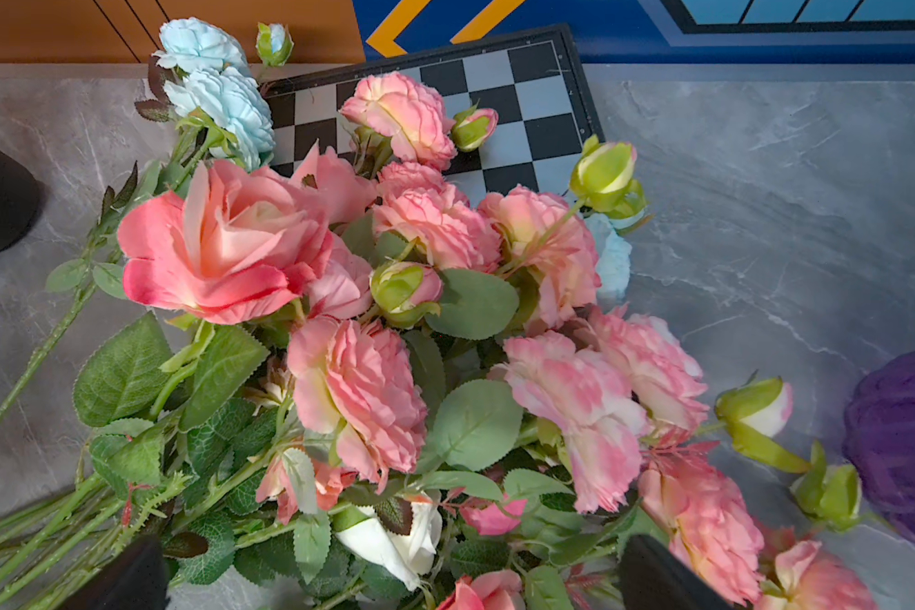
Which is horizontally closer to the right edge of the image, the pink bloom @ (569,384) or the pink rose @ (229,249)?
the pink bloom

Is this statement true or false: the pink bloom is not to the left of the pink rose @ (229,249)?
true

